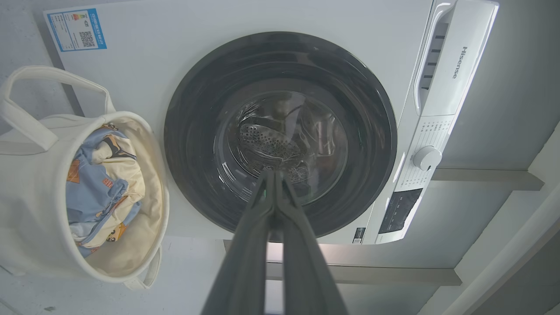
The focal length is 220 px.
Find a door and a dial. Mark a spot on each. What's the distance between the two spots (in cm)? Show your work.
Door: at (197, 175), depth ≈ 49.3 cm
Dial: at (426, 158), depth ≈ 48.6 cm
Difference in the image plane ≈ 52.6 cm
Depth difference = 49.3 − 48.6 = 0.7 cm
Distance = √(difference in the image plane² + depth difference²) = √(52.6² + 0.7²) = 52.6 cm
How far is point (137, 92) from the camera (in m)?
0.442
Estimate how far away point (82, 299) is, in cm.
50.6
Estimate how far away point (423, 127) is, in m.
0.464
